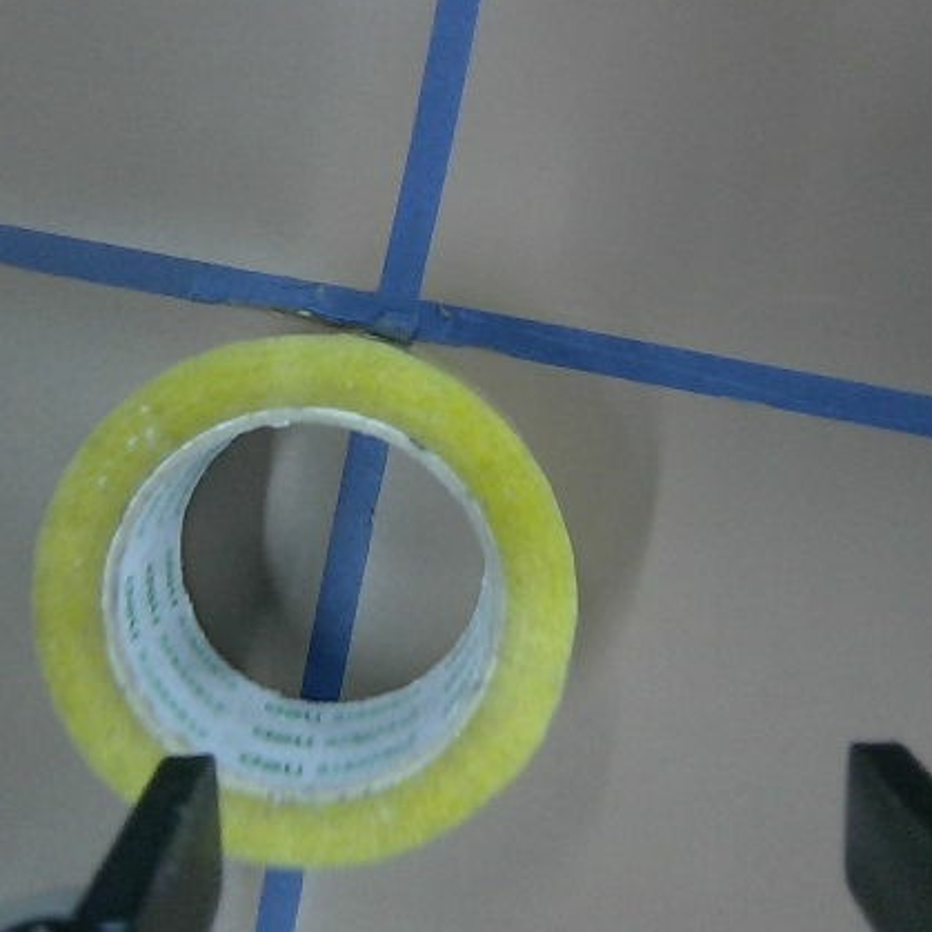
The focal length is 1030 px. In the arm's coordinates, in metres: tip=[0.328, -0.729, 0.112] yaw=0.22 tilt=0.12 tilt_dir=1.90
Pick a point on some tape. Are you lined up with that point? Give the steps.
Tape: pixel (359, 781)
Spot straight below the gripper: (511, 679)
Error right in the picture ≈ -0.032 m
Error up in the picture ≈ -0.024 m
Picture right, in the arm's axes = (cos(yaw), sin(yaw)) = (cos(0.22), sin(0.22)) = (0.976, 0.218)
Picture up, in the arm's axes = (-sin(yaw), cos(yaw)) = (-0.218, 0.976)
Move = error right * picture right + error up * picture up = -0.032 * (0.976, 0.218) + (-0.024) * (-0.218, 0.976) = (-0.026, -0.030) m
Goal = tip + move = (0.328, -0.729) + (-0.026, -0.030) = (0.302, -0.759) m
Distance to move = sqrt((-0.026)^2 + (-0.030)^2) = 0.040 m
Lined up (within 0.02 m)? 0.040 >= 0.02, so no
